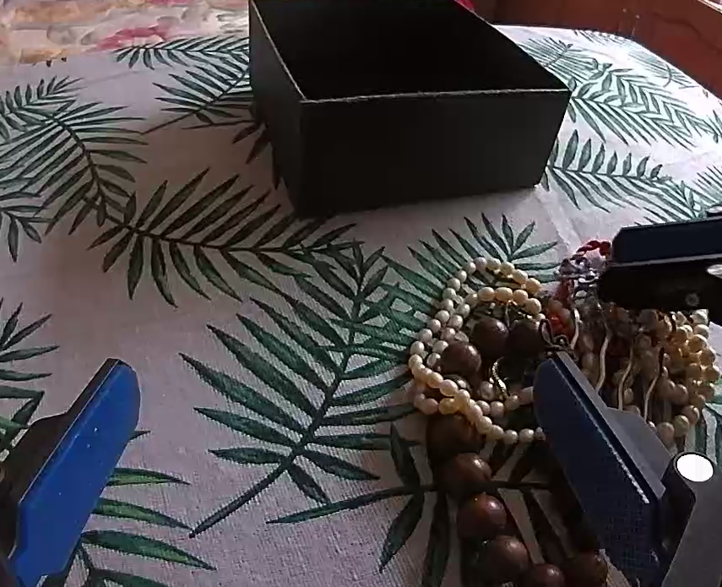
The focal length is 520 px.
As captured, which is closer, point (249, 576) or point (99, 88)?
point (249, 576)

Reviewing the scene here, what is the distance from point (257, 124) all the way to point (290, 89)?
0.281 ft

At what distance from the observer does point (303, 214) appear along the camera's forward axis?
0.713ft

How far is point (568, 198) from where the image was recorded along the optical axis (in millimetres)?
251

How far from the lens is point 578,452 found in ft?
0.30

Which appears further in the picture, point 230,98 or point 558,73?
point 558,73

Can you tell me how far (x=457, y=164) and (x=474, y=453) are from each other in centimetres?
12.9

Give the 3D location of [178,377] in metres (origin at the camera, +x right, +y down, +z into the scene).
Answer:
(-0.060, 0.029, 0.163)

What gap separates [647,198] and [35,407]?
1.011 feet

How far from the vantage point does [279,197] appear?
0.23 metres

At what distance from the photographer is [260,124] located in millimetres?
267

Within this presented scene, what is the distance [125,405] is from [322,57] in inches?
9.60

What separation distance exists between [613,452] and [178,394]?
0.13 metres

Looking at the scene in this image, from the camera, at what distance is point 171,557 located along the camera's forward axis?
12.4 centimetres

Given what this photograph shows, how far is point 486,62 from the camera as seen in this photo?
26.7cm

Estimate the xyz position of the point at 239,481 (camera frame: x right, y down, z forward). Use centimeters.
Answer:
(-3.5, 5.6, 14.3)

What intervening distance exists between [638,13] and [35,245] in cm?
164.2

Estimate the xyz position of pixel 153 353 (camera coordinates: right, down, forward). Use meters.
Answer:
(-0.070, 0.022, 0.167)

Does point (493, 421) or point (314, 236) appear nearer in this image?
point (493, 421)

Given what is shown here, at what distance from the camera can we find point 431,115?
0.20 metres

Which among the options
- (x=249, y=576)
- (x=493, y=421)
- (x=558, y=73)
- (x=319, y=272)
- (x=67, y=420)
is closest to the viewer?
(x=67, y=420)

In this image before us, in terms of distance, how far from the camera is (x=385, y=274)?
0.670 feet

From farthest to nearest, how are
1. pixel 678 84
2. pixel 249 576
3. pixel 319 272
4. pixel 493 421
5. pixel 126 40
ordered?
1. pixel 126 40
2. pixel 678 84
3. pixel 319 272
4. pixel 493 421
5. pixel 249 576
